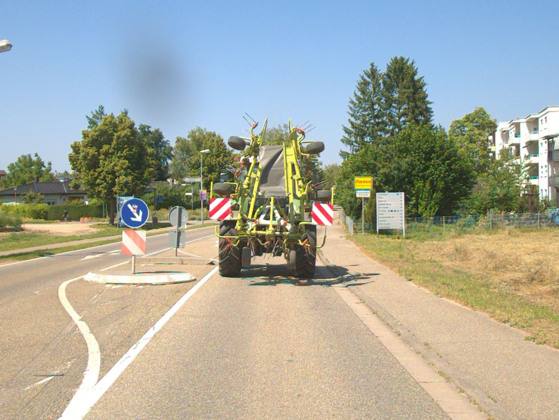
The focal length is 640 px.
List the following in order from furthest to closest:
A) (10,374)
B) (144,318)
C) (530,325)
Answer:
(144,318) > (530,325) > (10,374)

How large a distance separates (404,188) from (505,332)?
104 ft

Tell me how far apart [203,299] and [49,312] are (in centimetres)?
275

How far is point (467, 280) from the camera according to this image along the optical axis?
13.7 meters

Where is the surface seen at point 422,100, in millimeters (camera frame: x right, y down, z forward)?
(17573, -12748, 78902)

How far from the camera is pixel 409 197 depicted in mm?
39320

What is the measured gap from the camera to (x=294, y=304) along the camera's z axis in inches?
429

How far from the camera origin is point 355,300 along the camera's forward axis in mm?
11470

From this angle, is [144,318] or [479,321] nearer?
[479,321]

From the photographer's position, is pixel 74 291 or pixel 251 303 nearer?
pixel 251 303

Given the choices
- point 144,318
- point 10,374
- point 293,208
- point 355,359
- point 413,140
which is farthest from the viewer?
point 413,140

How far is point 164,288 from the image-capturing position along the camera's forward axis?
42.5 feet

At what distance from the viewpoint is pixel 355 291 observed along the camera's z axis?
12.8 meters

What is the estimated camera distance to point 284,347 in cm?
752

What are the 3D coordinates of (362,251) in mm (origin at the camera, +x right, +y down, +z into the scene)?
(3086, 1462, 23801)

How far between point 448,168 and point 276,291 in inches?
1120

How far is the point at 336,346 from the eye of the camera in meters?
7.56

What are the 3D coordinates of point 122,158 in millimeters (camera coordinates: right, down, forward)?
(-13933, -4321, 56669)

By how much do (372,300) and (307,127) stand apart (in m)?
3.87

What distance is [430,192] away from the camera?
38.8 m

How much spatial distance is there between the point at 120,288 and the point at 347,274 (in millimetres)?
5769

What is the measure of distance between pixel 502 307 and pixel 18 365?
22.4 feet
